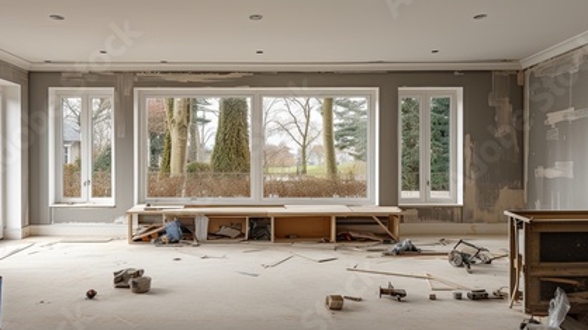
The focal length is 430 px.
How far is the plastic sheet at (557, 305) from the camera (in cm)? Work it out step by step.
Opposite edges: (565, 292), (549, 327)
Real span ≈ 28.2 cm
Apparent span = √((565 − 549)² + (327 − 292)²) = 38 px
Depth = focal length × real span ÷ apparent span = 430 × 28.2 ÷ 38 = 319.1 cm
